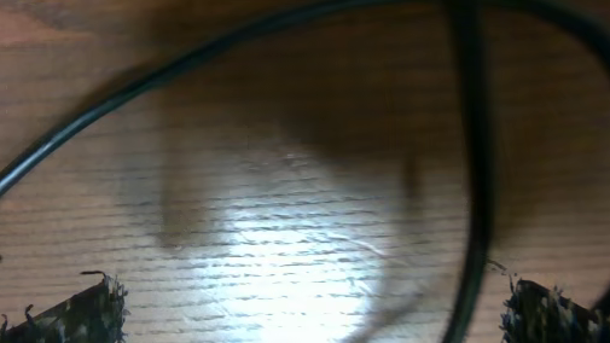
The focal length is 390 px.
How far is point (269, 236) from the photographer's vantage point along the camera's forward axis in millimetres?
117

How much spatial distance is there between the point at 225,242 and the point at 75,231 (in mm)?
47

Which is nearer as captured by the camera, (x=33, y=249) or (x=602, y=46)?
(x=602, y=46)

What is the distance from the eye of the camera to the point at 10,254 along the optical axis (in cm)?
12.3

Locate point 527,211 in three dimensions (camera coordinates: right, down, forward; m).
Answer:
(0.064, 0.012, 0.112)

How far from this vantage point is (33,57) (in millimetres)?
107

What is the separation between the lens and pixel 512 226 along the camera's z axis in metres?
0.11

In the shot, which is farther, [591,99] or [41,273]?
[41,273]

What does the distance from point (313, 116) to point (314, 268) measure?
46mm

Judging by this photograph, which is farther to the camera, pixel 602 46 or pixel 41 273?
pixel 41 273

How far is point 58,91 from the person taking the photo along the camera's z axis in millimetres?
109

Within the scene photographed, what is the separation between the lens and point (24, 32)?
0.10 m

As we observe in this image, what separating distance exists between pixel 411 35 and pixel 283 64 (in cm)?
3.4

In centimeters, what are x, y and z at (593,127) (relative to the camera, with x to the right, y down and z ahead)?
(7.7, -1.2, 10.5)

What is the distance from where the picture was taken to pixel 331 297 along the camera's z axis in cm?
12.2

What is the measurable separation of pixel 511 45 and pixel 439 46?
0.02 metres

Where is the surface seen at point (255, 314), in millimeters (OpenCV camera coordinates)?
(-16, 46, 125)

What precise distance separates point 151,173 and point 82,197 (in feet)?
0.08

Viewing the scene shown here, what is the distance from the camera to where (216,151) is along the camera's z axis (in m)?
0.11

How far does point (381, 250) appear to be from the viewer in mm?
117

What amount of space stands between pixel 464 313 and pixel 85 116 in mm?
127
